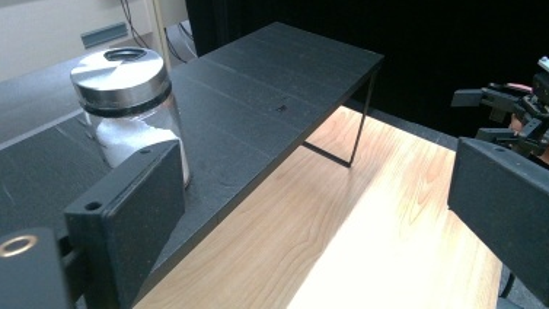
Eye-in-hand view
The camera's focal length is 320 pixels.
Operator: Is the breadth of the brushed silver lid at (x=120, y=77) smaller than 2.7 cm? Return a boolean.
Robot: False
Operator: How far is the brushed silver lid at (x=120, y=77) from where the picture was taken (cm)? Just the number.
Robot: 20.8
